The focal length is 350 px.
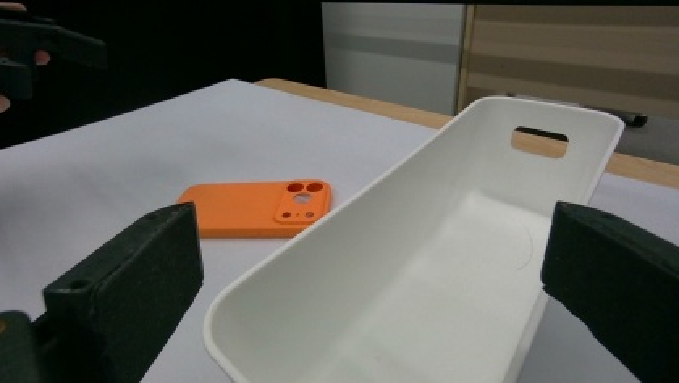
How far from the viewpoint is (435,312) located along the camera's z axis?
8.91 inches

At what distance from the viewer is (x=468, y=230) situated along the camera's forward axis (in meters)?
0.290

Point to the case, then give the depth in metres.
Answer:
(248,209), 0.322 metres

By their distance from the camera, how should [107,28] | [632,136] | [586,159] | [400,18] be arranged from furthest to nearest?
1. [632,136]
2. [400,18]
3. [107,28]
4. [586,159]

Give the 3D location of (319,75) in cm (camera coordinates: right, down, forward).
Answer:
(-9.5, -54.7, 164.8)

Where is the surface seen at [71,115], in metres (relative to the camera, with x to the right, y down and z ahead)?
(-0.746, -0.212, 0.969)

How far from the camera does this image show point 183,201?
1.131 feet

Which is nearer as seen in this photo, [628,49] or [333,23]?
[628,49]

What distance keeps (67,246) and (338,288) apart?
0.887ft

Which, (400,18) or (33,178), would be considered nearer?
(33,178)

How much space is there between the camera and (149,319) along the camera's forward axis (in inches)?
2.73

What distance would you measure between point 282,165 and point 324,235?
25.1 cm

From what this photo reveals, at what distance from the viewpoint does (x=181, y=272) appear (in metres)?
0.081

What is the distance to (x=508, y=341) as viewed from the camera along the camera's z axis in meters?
0.206

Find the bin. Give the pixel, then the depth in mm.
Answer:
(448,239), 281 mm

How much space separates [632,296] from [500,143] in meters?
0.257

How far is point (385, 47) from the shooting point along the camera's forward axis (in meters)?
1.578

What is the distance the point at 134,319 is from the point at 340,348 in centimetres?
16.4

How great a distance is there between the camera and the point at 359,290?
0.215 metres
